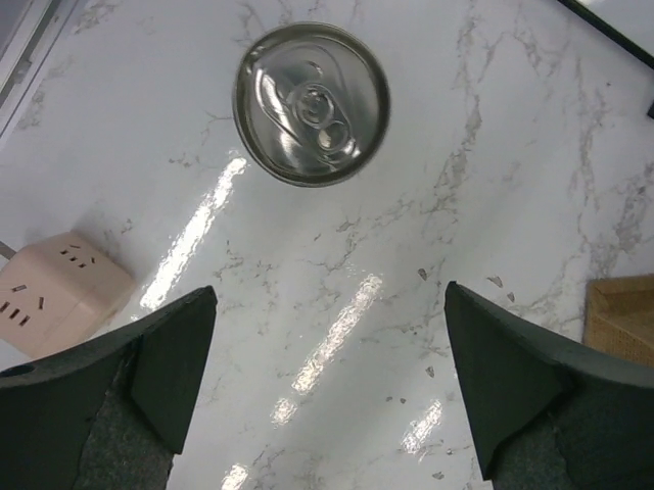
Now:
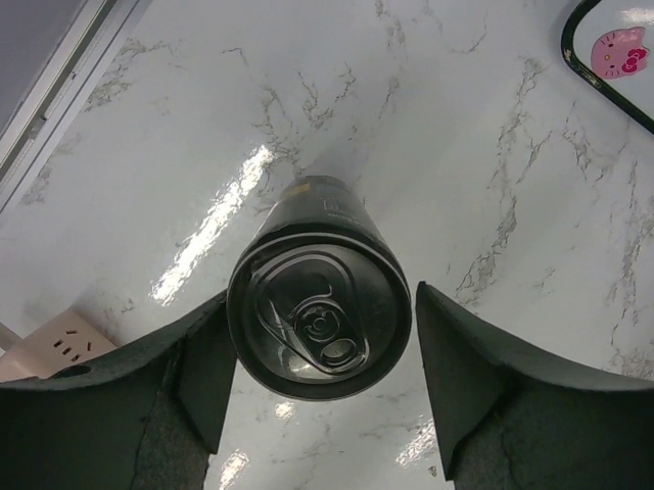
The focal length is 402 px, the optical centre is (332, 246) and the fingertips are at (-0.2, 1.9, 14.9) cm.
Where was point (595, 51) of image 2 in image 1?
out of view
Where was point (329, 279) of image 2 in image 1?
[320, 65]
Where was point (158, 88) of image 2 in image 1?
[143, 9]
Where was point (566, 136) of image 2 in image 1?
[516, 36]
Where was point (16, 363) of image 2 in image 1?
[27, 263]
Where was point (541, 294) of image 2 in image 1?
[510, 188]
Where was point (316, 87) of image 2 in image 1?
[289, 1]
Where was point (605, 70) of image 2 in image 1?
out of view
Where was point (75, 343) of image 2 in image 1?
[79, 255]
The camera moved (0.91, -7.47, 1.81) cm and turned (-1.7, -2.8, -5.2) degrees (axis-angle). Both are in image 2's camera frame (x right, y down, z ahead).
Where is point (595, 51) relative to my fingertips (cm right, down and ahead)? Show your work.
In image 1: out of view, so can't triangulate
Depth ≈ 21.6 cm
Right of the camera ≈ 14.3 cm
Down from the camera ≈ -10.7 cm
From the fingertips = (right, down, depth) − fingertips = (14.3, -10.7, 21.6) − (-0.2, 1.9, 14.9) = (14.5, -12.6, 6.7) cm
Between the fingers? no
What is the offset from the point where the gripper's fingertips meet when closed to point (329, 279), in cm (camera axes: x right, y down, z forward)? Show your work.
In image 1: (320, 65)
Lens distortion: small
Without the rotation = (320, 65) rotated by (1.7, 2.8, 5.2) degrees = (357, 51)
Shift in y = 51 − 279 = -228 px
Pixels from centre = 51 − 246 = -195 px
Depth = (focal length × move down − pixels from centre × move ahead) ÷ shift = (402 × (-7.47) − (-195) × 1.81) ÷ (-228) = (-3002.94 − (-352.95)) ÷ (-228) = -2649.99 ÷ (-228) = 11.6 cm
Right of the camera = (x − centre x) × depth ÷ focal length = (329 − 332) × 11.6 ÷ 402 = -0.1 cm
Down from the camera = (y − centre y) × depth ÷ focal length = (279 − 246) × 11.6 ÷ 402 = 1.0 cm
From the fingertips = (right, down, depth) − fingertips = (-0.1, 1.0, 11.6) − (-0.2, 1.9, 14.9) = (0.1, -0.9, -3.3) cm
Between the fingers? no
